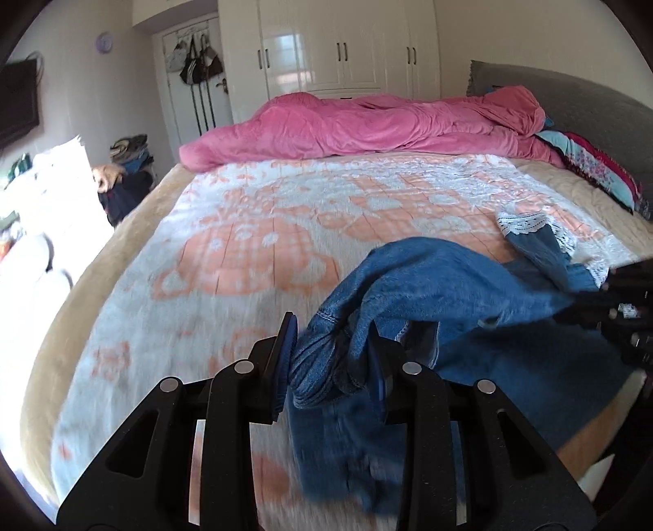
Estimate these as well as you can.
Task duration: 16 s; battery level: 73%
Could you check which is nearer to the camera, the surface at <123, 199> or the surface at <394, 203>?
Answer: That's the surface at <394, 203>.
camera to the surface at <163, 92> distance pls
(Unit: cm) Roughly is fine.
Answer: Roughly 199 cm from the viewpoint.
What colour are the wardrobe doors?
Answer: The wardrobe doors are white.
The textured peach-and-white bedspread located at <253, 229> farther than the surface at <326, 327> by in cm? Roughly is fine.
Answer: 28 cm.
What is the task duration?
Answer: 16 s
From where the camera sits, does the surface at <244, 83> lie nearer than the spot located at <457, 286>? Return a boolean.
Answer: False
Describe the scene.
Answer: A bedroom with a bed covered by a patterned peach-and-white spread, with a crumpled pink blanket across the far side. A bundled denim garment lies near the black gripper jaws in the foreground. White cupboards, hanging bags and a pile of folded clothes are in the background.
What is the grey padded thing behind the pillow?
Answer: It is the headboard of the bed.
